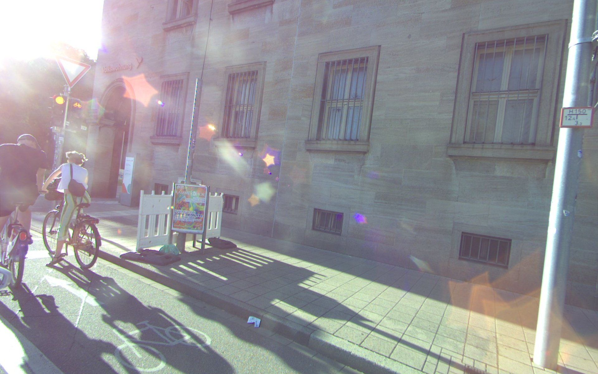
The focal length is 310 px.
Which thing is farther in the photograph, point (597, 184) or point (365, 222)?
point (365, 222)

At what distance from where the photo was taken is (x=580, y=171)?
10.1 feet

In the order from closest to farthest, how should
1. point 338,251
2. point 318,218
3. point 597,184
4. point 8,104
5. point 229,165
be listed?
point 597,184
point 338,251
point 318,218
point 229,165
point 8,104

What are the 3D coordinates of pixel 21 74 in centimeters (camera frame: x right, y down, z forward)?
(-2984, -1246, 3296)

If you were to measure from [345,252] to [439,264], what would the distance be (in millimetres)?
2027

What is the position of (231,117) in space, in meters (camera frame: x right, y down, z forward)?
(-2.15, -2.36, 9.67)

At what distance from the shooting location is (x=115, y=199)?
14.2 meters

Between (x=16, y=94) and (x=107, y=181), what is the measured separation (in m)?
29.4

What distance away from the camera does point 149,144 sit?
11569mm

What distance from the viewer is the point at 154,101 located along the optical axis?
1154 cm

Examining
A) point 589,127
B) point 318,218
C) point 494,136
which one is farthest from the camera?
point 318,218

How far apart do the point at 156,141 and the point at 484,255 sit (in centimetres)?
1067

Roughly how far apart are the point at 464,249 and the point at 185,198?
5.51 m

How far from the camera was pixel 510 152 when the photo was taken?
222 inches

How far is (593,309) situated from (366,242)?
3.89 m

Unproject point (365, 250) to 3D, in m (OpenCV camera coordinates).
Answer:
(1.49, 1.21, 7.01)

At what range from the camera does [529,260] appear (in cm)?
548

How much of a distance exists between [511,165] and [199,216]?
5.89 m

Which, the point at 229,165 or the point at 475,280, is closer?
the point at 475,280

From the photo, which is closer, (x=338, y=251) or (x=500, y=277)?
(x=500, y=277)

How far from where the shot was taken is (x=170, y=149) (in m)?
10.9

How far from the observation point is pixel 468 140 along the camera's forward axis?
20.6 ft

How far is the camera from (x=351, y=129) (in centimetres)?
727
